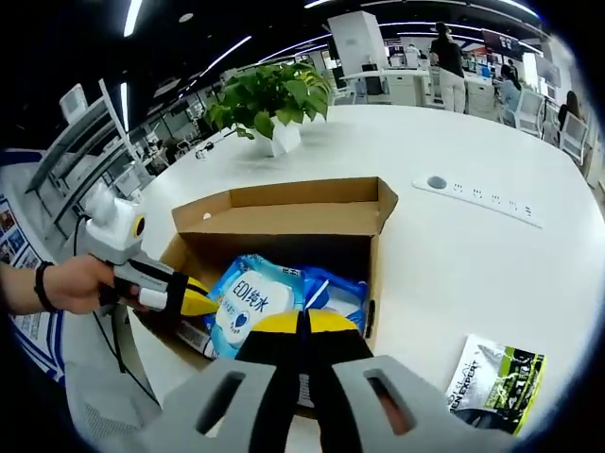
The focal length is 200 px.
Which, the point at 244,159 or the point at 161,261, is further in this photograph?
the point at 244,159

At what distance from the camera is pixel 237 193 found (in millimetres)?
390

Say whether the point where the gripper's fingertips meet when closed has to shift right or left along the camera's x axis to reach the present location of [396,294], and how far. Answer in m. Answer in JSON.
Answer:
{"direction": "right", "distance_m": 0.098}

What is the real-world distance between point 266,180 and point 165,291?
377 millimetres

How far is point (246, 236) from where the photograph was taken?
0.740ft

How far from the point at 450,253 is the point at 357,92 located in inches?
179.40

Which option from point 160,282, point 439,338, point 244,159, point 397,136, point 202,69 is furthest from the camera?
point 202,69

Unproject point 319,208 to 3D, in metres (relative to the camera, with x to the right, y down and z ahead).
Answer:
(0.024, -0.023, 0.299)

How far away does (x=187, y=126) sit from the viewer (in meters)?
4.36

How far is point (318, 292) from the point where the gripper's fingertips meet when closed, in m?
0.02

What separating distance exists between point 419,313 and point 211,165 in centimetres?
87.6

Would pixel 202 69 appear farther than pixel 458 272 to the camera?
Yes

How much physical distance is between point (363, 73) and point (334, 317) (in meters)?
3.84

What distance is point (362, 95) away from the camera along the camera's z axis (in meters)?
3.56

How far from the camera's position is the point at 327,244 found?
0.19m

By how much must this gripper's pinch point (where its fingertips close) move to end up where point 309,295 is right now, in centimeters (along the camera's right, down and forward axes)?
(-0.6, -0.1, 1.6)

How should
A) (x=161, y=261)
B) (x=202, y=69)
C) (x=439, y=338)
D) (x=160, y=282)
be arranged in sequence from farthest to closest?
(x=202, y=69) → (x=161, y=261) → (x=160, y=282) → (x=439, y=338)

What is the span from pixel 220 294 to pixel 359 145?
1.557 feet

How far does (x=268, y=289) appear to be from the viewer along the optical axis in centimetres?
16.4

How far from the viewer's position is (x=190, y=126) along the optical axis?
438.0 centimetres

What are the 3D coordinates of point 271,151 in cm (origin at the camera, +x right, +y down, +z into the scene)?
(-9.7, -22.2, 58.3)

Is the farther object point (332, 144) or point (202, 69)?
point (202, 69)

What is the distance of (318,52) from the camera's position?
4016 mm

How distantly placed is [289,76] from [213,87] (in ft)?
20.02

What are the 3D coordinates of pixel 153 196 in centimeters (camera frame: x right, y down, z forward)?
(-79.8, -14.2, 83.9)

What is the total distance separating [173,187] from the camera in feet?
2.57

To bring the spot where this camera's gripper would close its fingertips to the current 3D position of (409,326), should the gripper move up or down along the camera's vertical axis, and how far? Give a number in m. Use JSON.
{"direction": "down", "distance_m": 0.056}
